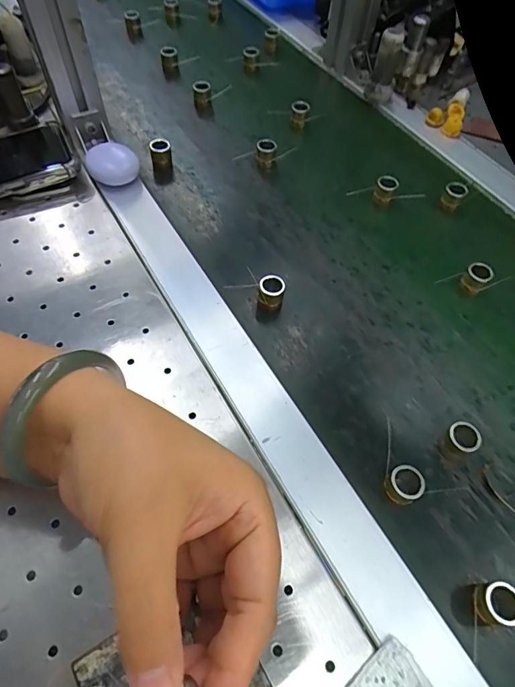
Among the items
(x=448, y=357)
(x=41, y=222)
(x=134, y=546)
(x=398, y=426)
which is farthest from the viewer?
(x=41, y=222)

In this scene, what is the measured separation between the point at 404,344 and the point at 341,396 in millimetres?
70

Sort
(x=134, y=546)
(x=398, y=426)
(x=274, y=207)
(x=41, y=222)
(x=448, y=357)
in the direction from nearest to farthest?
1. (x=134, y=546)
2. (x=398, y=426)
3. (x=448, y=357)
4. (x=41, y=222)
5. (x=274, y=207)

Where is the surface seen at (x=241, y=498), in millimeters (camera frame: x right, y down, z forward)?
(-7, 62, 171)

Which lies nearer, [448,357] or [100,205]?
[448,357]

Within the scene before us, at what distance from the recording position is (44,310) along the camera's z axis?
1.053 feet

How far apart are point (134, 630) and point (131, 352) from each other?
0.652ft

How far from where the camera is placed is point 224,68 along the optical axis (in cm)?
46.3

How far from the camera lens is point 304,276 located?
360mm

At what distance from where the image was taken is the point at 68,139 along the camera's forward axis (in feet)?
1.29

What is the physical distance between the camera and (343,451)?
0.933ft

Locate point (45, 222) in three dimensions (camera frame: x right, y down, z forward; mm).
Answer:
(-179, -102, 361)

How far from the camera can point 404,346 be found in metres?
0.33

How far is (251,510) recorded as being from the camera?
0.17 metres

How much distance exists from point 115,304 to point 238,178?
7.24 inches

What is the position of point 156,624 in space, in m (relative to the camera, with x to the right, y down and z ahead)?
(-0.032, 0.090, 0.137)

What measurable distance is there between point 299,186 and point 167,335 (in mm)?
210

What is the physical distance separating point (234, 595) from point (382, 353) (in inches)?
8.47

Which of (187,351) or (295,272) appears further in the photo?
(295,272)

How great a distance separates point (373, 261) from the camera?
376 mm

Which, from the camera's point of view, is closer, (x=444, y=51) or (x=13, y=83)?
(x=13, y=83)

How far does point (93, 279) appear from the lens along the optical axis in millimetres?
335

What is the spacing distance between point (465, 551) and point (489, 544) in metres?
0.02
